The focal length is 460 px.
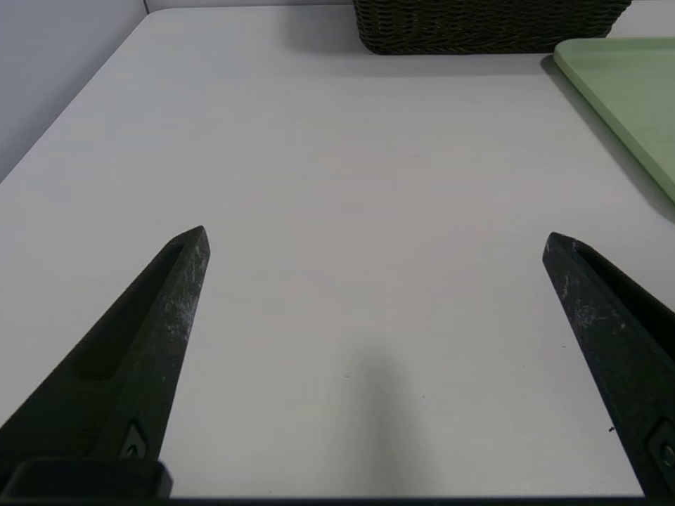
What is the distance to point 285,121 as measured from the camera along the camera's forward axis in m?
0.348

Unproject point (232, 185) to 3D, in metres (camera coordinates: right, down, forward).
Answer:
(-0.067, -0.043, 0.291)

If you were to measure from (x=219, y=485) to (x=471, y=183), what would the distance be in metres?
0.220

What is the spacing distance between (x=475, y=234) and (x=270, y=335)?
127mm

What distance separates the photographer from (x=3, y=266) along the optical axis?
0.242 meters

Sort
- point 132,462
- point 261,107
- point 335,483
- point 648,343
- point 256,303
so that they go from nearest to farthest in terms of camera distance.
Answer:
point 132,462 → point 648,343 → point 335,483 → point 256,303 → point 261,107

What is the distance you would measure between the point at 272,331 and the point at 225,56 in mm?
336

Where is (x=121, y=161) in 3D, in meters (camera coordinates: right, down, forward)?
(-0.149, -0.063, 0.313)

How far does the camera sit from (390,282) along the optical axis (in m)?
0.229

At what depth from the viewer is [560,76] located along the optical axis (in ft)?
1.307

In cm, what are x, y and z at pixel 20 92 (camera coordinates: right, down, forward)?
(-24.1, -12.2, 34.4)

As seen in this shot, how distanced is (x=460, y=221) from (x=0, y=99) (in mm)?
332

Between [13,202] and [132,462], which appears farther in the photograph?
[13,202]

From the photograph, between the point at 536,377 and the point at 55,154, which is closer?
the point at 536,377

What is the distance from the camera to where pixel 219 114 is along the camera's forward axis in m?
0.359

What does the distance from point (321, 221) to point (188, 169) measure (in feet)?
0.349

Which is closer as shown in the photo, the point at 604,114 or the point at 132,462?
the point at 132,462

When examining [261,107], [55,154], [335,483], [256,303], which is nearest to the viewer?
[335,483]

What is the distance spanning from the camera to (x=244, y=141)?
0.328m

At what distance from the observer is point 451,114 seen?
352 millimetres

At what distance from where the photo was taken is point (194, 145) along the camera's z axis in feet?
1.072

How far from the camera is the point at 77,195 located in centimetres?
28.7

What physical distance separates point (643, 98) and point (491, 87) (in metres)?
0.118
